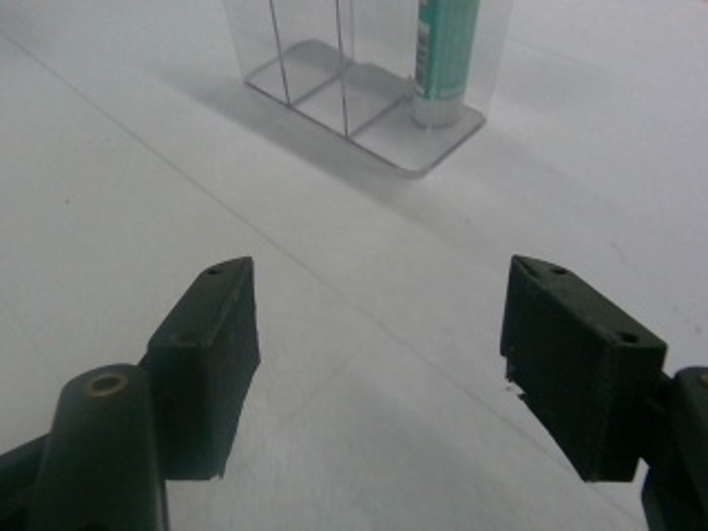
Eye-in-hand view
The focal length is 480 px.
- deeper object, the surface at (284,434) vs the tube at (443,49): The tube at (443,49).
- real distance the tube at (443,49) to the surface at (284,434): 0.158 m.
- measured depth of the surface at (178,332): 0.071 m.
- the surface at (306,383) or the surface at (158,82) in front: The surface at (306,383).
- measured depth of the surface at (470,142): 0.229 m.
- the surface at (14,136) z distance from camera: 0.252 m.
